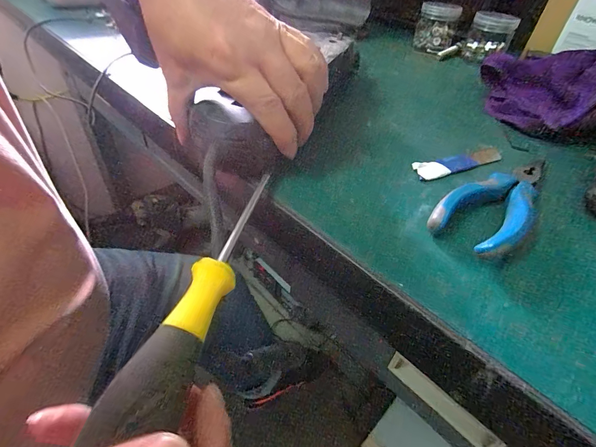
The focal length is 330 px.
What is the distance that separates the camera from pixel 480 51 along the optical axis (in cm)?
51.5

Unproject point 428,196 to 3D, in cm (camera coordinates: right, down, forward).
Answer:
(9.9, -2.0, 24.8)

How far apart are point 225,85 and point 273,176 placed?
2.65 inches

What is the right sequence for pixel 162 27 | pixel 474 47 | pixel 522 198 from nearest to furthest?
pixel 162 27 → pixel 522 198 → pixel 474 47

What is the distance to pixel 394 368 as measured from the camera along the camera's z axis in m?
0.308

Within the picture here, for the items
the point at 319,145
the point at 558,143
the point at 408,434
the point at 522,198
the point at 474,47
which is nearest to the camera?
the point at 522,198

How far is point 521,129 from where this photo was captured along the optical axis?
0.344m

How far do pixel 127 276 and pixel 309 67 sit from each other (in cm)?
37.7

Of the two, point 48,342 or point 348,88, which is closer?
point 48,342

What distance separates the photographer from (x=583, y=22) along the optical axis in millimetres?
465

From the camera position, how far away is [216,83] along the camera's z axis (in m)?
0.210

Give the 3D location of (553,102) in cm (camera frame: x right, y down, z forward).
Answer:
(26.4, -12.5, 33.9)

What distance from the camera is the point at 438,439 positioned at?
67.4cm

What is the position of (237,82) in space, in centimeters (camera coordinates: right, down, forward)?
(-3.7, -8.8, 20.3)

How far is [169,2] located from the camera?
0.201 m

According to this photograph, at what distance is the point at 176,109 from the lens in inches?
9.45

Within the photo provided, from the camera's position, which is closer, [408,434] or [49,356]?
[49,356]

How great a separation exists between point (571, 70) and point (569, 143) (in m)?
0.096

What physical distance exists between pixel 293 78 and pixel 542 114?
0.914 ft

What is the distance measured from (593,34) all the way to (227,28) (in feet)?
1.796

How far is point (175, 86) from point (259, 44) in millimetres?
68

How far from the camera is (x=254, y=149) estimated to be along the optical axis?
0.742 ft

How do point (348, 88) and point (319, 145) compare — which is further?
point (348, 88)
